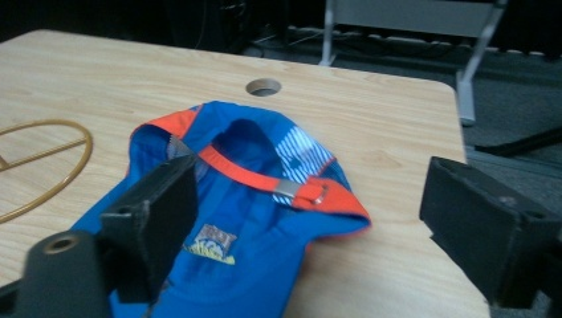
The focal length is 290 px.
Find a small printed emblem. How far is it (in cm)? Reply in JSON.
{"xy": [211, 244], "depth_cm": 22.8}
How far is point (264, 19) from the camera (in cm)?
204.3
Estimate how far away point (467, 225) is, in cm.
7.6
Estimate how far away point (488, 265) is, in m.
0.069
